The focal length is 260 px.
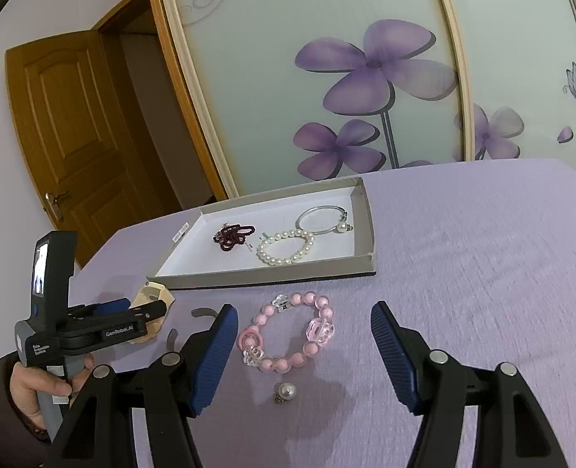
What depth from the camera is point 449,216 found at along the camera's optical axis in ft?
0.905

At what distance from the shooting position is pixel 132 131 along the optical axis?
4.926 feet

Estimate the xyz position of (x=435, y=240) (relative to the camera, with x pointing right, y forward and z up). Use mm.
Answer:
(163, 250, -6)

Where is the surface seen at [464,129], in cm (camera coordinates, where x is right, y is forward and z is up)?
(54.6, 61.6, 33.6)

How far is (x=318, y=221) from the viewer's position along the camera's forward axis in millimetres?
352

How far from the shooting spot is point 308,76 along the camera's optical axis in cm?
63.7

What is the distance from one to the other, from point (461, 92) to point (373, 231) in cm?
67.7

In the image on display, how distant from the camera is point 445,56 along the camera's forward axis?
507mm

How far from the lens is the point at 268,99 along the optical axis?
0.696 meters

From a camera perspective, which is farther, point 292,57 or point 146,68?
point 146,68

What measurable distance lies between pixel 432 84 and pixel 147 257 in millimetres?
847

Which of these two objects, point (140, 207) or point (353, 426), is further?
point (140, 207)

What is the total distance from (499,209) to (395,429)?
0.983ft

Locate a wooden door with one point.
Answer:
(69, 138)

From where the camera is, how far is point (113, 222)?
51.38 inches

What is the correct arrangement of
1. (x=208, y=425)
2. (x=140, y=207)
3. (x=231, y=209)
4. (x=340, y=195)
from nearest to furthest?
(x=208, y=425) → (x=340, y=195) → (x=231, y=209) → (x=140, y=207)

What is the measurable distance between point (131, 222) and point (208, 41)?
4.150 ft

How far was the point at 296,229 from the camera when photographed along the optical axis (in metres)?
0.344
